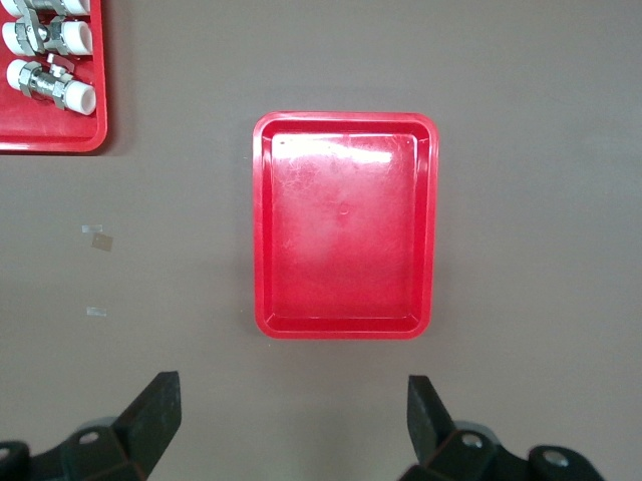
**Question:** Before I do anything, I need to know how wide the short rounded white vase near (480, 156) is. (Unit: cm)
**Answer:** I don't see a short rounded white vase.

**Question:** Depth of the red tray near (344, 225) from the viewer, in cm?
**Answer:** 59.2 cm

